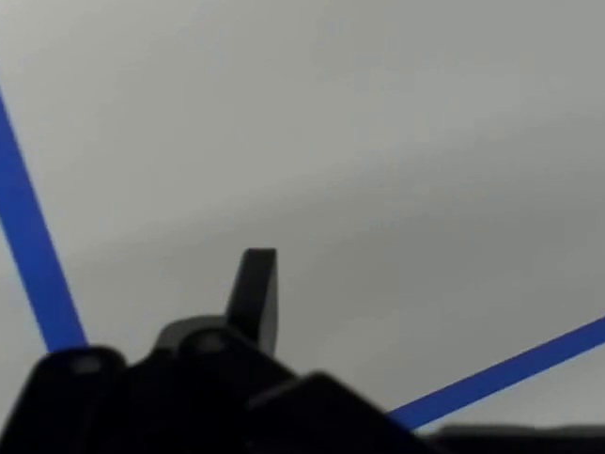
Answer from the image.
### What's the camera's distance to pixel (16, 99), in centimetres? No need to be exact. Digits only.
40

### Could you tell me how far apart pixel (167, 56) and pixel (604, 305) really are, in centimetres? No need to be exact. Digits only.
40

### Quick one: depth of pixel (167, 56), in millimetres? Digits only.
423

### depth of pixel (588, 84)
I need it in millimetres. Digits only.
520

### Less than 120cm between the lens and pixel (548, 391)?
yep

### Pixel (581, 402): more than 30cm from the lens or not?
yep

